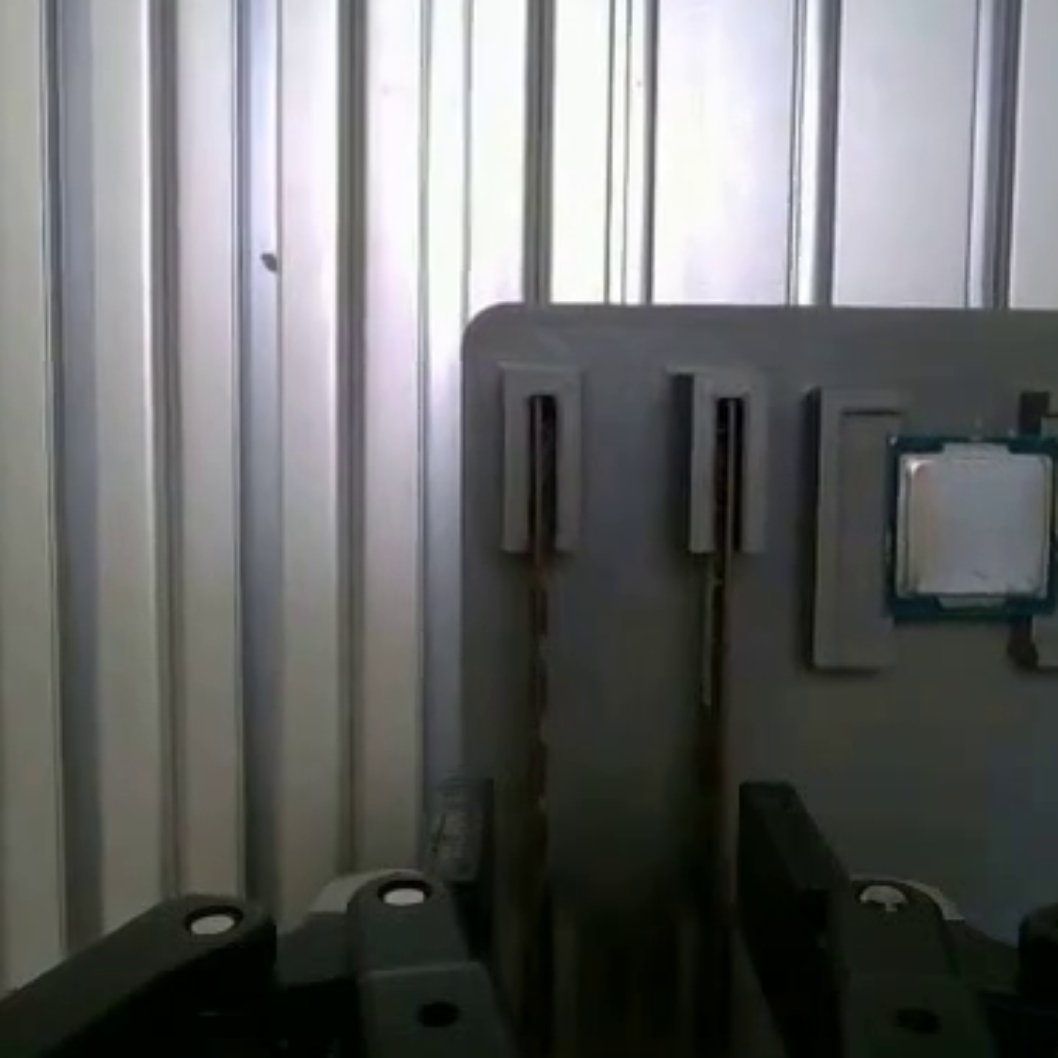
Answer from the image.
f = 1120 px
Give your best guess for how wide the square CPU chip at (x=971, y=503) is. 3.4 centimetres
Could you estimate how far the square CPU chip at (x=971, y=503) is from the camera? 22.7 centimetres
